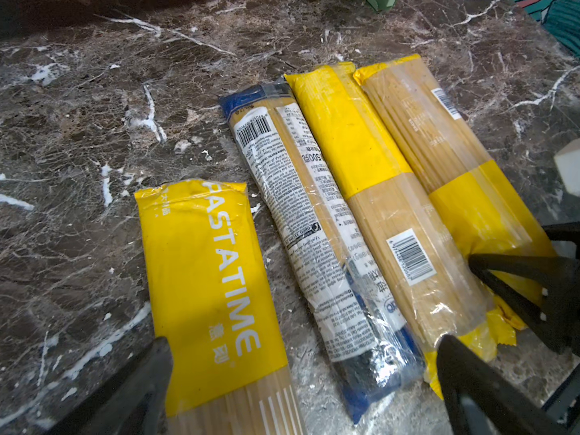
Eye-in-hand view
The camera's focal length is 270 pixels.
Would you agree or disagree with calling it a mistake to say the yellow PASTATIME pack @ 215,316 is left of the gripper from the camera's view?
Disagree.

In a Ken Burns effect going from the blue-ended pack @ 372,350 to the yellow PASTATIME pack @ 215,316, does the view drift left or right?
Left.

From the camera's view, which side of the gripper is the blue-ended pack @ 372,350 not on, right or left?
Left.

